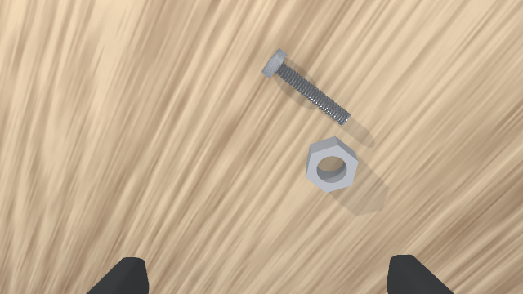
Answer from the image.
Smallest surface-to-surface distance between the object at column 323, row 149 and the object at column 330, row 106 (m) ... 0.012
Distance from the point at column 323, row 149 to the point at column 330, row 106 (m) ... 0.029
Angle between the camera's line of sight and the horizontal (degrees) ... 67
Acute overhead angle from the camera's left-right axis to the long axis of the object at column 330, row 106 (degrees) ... 37
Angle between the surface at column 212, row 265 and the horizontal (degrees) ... 0
